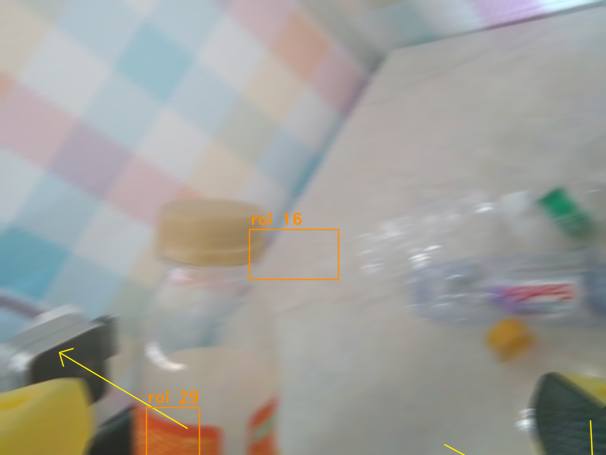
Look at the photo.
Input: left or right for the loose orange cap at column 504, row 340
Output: right
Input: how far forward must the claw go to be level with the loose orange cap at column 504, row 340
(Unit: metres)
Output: 0.19 m
